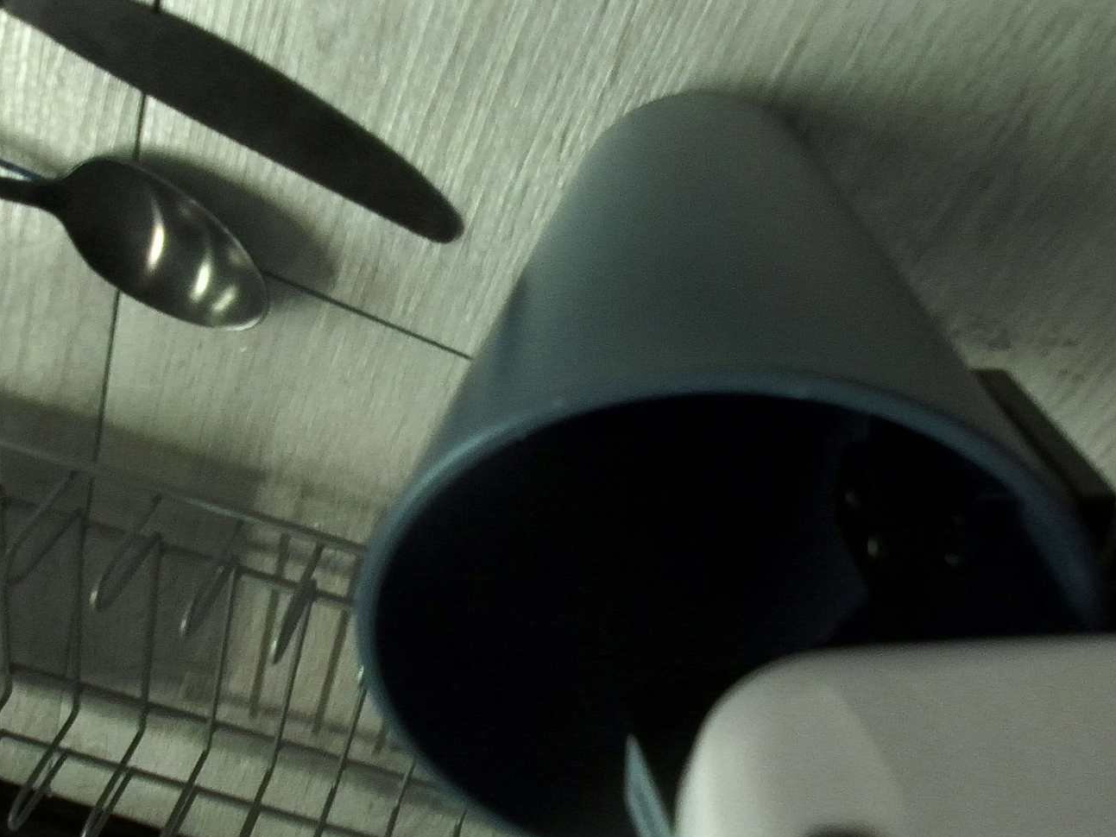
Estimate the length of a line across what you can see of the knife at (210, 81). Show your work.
Physical size ≈ 2.2 cm
Endpoints: (192, 117), (231, 43)
Apparent size = √((231 - 192)² + (117 - 43)²) = 84 px
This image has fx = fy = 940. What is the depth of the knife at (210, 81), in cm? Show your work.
Depth = focal length · physical size / apparent size = 940 · 2.2 / 84 = 24.6 cm
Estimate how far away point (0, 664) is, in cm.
35.9
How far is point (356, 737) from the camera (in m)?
0.382
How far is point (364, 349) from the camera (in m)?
0.275
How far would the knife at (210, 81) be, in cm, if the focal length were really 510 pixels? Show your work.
Depth = focal length · physical size / apparent size = 510 · 2.2 / 84 = 13.4 cm
